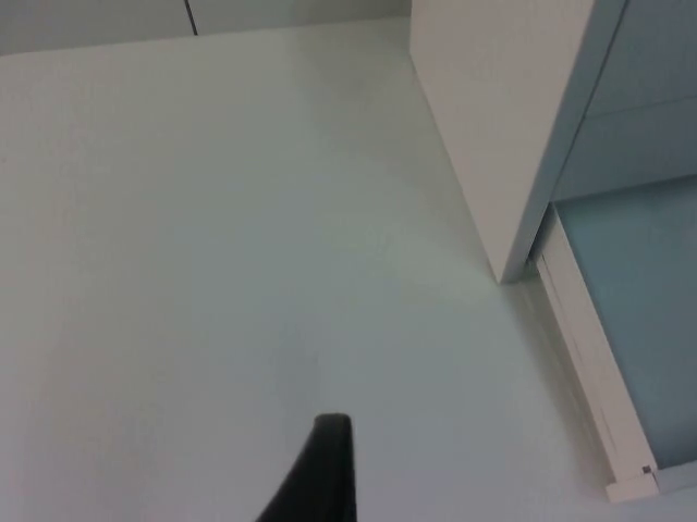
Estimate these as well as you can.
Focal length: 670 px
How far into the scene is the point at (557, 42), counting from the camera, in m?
Its depth is about 0.325 m.

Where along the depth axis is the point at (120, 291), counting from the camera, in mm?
Its depth is about 509 mm.

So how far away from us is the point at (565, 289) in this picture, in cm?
The depth is 44.2 cm.

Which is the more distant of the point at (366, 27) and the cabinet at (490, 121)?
I think the point at (366, 27).

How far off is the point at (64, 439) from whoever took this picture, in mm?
The point at (64, 439) sits about 450 mm away.

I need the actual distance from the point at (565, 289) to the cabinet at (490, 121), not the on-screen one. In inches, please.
My estimate is 4.8 in.

